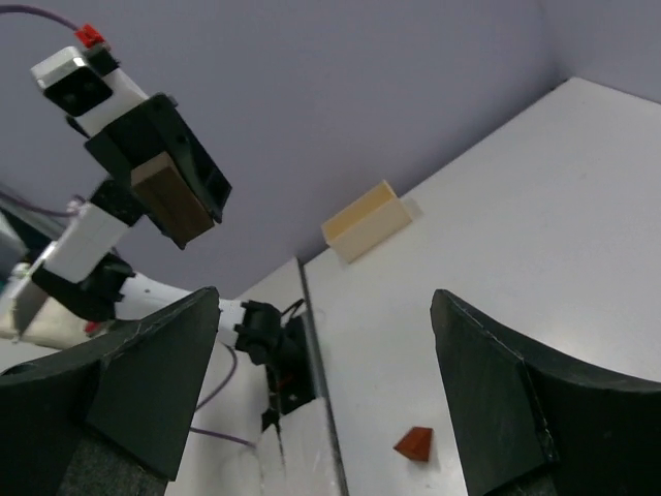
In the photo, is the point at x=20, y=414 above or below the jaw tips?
below
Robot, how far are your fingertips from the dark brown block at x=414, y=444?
432 millimeters
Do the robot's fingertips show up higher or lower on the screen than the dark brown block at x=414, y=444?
higher
